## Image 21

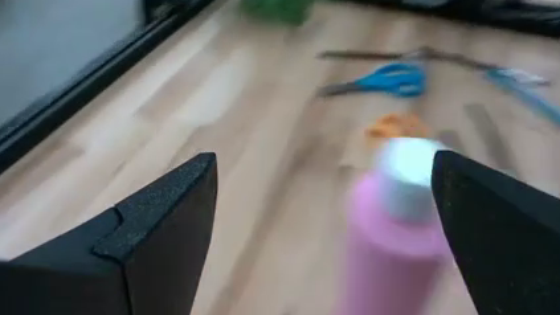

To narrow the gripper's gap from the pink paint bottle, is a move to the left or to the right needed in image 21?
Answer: right
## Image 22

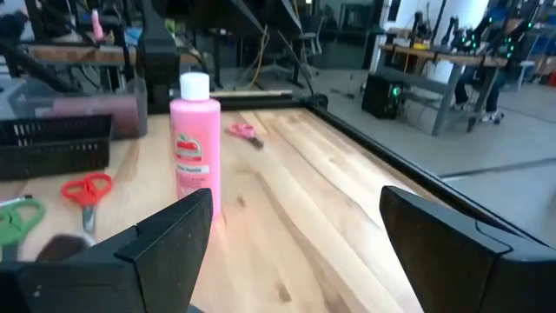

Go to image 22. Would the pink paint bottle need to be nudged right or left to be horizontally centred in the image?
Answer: right
